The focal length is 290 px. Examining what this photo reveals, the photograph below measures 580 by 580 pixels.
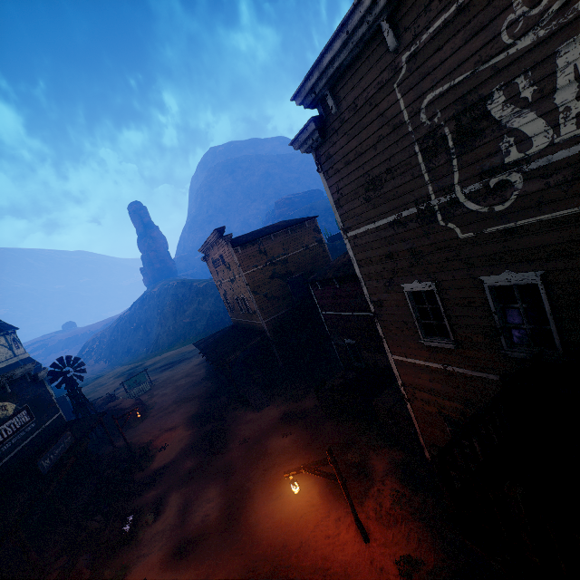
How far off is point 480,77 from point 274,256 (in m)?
19.1

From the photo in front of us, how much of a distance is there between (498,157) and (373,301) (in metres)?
4.83

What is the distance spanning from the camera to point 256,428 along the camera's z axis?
706 inches

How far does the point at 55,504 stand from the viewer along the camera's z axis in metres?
13.9

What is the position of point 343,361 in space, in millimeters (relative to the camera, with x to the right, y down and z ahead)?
(3353, 4423, 18031)

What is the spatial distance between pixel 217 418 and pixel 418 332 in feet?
59.8

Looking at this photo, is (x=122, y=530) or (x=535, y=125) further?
(x=122, y=530)

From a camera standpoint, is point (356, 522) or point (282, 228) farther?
point (282, 228)

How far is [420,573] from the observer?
7777 mm

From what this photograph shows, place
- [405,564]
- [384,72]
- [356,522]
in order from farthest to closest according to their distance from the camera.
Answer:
[356,522] → [405,564] → [384,72]

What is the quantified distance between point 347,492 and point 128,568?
10063 mm

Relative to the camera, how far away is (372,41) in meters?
5.64

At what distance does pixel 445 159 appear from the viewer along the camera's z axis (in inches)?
211

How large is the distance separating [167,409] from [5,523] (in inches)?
645

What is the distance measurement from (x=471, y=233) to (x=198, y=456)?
60.9ft

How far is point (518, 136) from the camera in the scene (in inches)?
171

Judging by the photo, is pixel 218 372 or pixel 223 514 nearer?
pixel 223 514

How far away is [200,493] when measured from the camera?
14.2 metres

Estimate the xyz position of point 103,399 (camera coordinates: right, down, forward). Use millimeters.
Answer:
(-21754, 12756, 33875)

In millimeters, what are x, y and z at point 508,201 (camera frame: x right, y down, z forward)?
(3623, -1463, 4801)

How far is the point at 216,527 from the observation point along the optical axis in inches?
467

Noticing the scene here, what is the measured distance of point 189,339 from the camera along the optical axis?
6078 centimetres

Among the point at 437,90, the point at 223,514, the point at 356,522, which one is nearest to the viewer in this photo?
the point at 437,90
